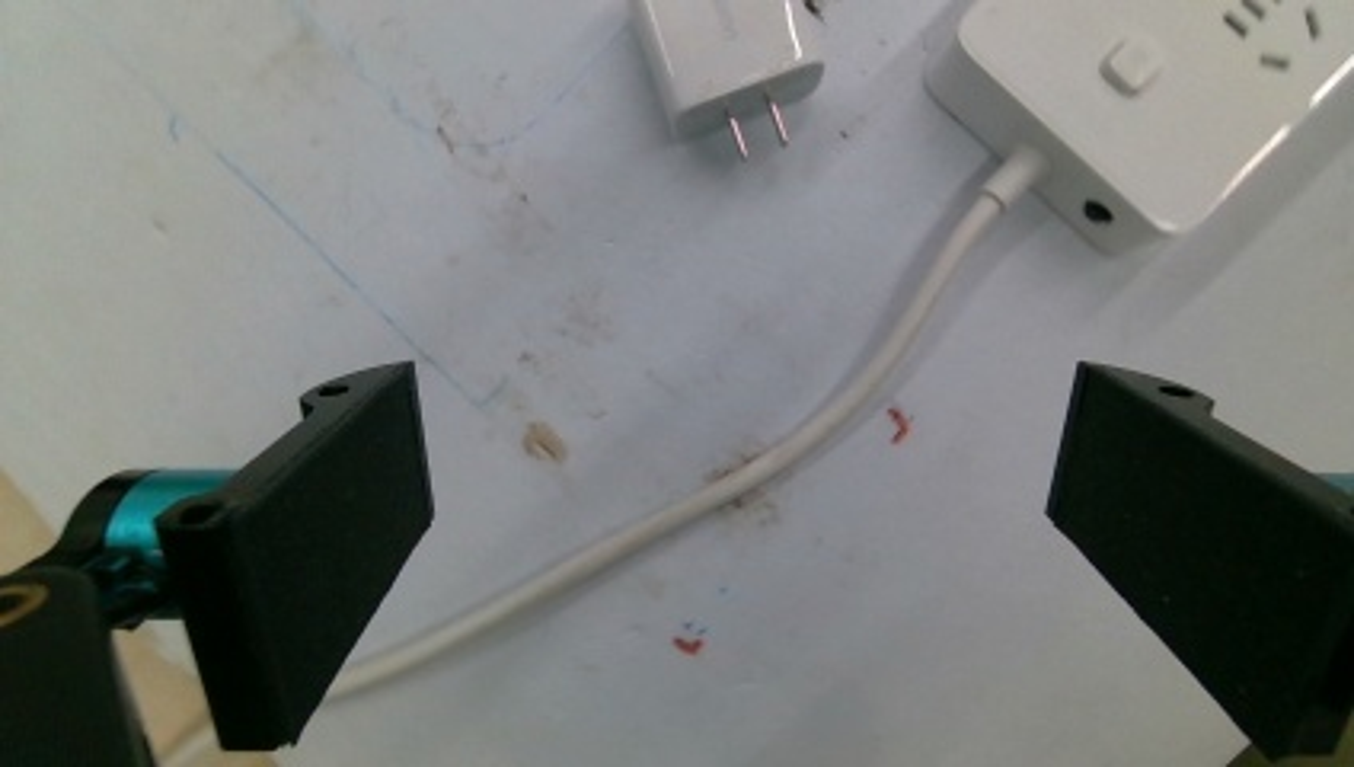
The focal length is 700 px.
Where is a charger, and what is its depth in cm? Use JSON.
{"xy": [729, 49], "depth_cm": 19.9}
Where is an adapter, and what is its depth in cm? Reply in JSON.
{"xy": [1154, 91], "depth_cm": 18.7}
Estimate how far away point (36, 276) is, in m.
0.235
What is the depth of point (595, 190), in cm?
22.4
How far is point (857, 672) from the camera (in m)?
0.219
